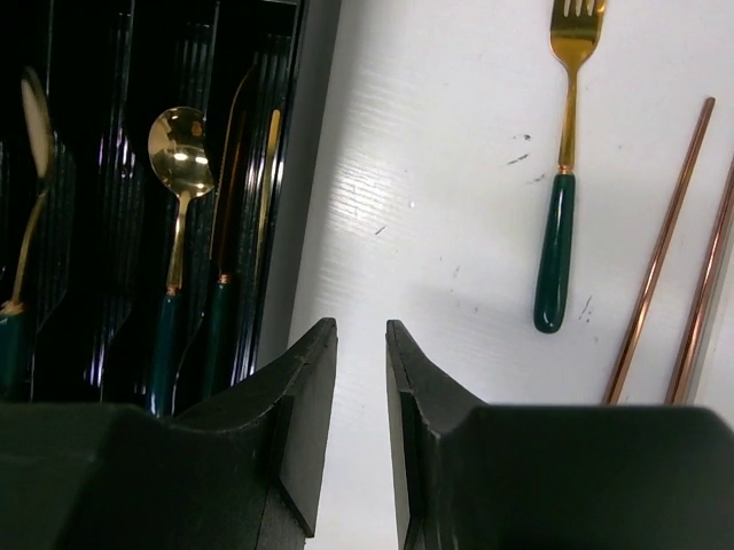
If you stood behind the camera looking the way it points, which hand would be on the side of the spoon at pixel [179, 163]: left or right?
left
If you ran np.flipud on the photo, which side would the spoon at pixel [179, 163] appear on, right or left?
left
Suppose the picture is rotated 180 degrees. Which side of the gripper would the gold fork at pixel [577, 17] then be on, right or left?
left
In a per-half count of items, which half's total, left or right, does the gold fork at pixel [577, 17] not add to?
left
